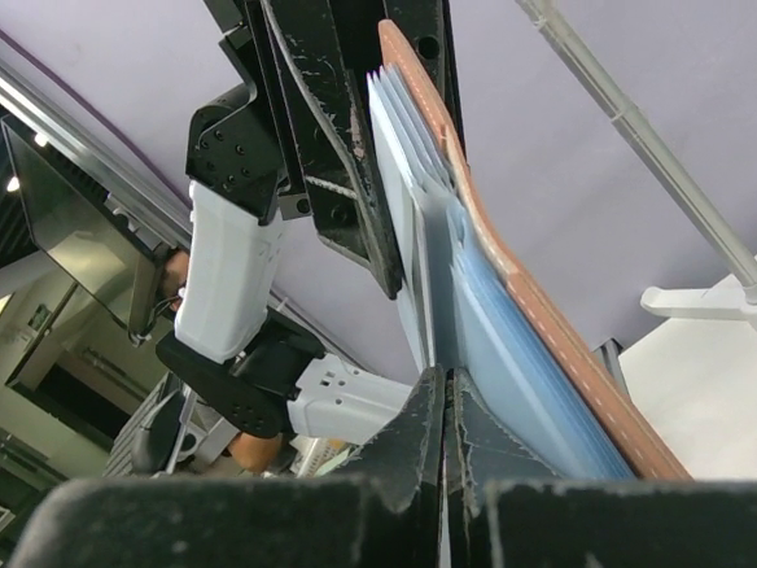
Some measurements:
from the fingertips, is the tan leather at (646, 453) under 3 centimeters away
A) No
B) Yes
A) No
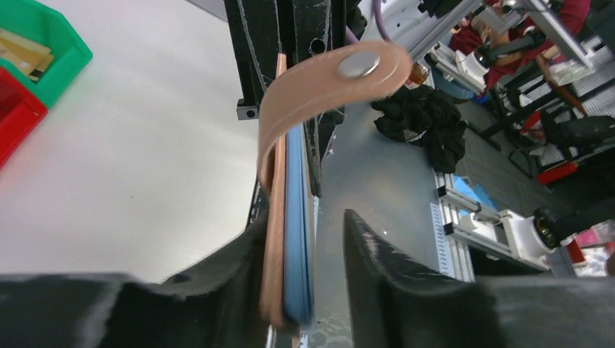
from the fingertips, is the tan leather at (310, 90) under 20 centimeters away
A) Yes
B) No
A) Yes
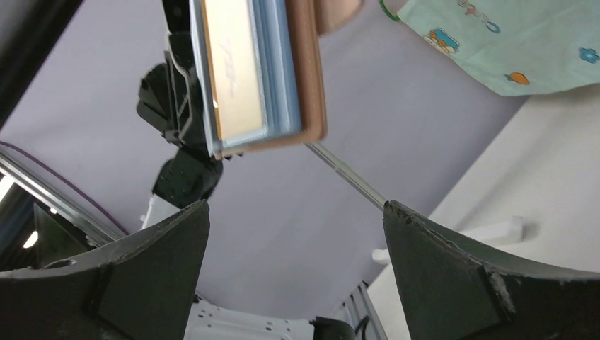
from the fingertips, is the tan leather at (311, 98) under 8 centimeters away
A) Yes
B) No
A) Yes
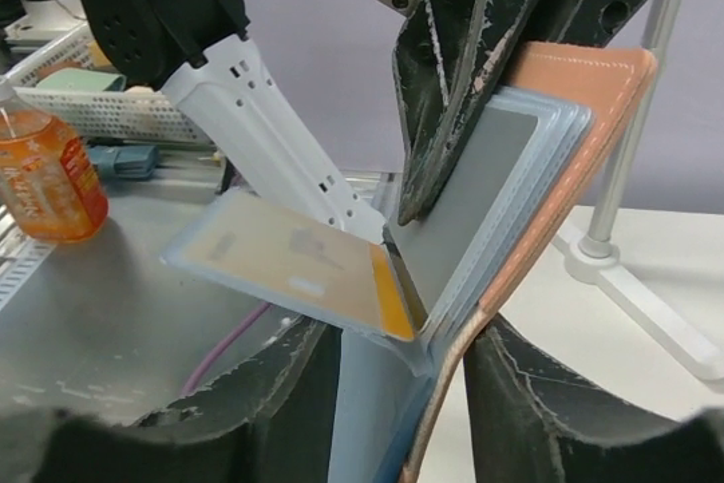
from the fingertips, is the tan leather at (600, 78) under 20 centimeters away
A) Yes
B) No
A) Yes
